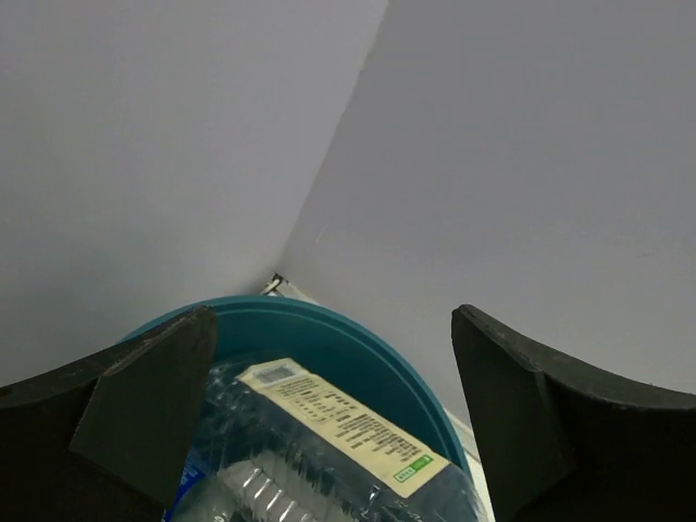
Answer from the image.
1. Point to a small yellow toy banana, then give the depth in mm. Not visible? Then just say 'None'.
None
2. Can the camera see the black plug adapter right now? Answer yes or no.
no
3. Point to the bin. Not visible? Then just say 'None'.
<359, 364>
